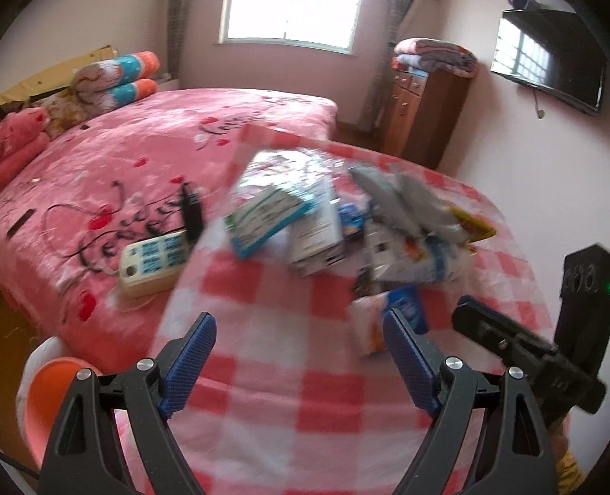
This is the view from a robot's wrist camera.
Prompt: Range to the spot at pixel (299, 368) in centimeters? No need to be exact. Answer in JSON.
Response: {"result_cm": 19}

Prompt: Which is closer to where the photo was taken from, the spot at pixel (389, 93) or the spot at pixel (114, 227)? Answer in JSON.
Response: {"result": "spot at pixel (114, 227)"}

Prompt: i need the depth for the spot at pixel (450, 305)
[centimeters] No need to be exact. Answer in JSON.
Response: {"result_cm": 26}

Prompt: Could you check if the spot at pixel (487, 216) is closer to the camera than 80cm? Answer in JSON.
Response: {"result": true}

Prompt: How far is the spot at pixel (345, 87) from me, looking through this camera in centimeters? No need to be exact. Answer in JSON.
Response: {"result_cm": 210}

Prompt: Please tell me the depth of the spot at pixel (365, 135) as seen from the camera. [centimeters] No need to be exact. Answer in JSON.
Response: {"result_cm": 232}

